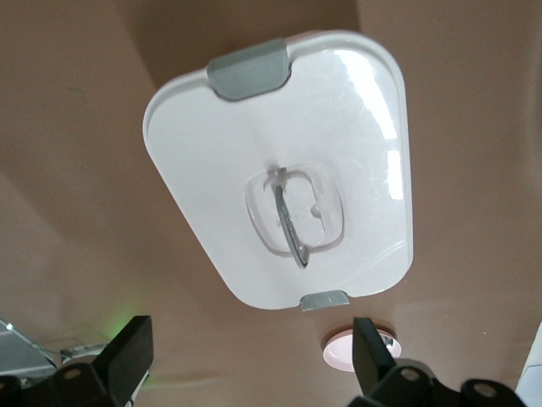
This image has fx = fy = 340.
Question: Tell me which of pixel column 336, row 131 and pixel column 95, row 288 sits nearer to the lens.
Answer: Pixel column 336, row 131

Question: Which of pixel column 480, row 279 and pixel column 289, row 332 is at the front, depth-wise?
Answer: Pixel column 480, row 279

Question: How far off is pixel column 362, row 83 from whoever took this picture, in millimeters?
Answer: 273 mm

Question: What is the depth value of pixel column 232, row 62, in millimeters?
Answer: 266 mm

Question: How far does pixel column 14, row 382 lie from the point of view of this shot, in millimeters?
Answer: 100 mm

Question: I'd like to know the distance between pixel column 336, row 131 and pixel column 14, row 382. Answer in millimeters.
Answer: 267 mm

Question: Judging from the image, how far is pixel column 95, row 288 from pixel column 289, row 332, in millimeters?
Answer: 435 mm

